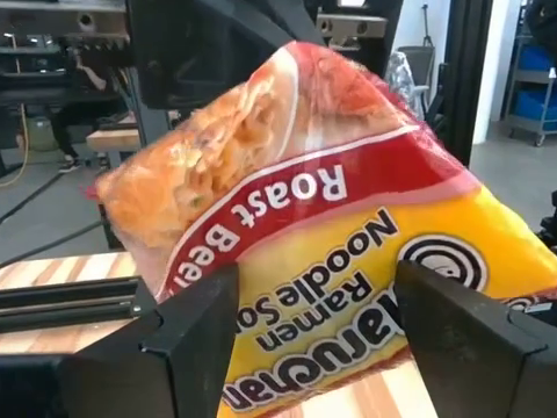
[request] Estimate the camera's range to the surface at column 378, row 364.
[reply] Looks like 10.8 cm.
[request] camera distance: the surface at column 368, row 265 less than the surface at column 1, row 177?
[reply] yes
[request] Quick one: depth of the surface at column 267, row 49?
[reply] Around 10.8 cm.
